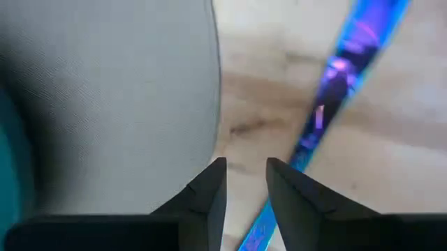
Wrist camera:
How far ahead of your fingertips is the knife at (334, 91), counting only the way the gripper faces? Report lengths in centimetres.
2.2
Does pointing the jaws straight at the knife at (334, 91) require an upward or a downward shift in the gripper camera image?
up
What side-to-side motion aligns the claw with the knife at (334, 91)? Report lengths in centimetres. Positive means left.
-4.7
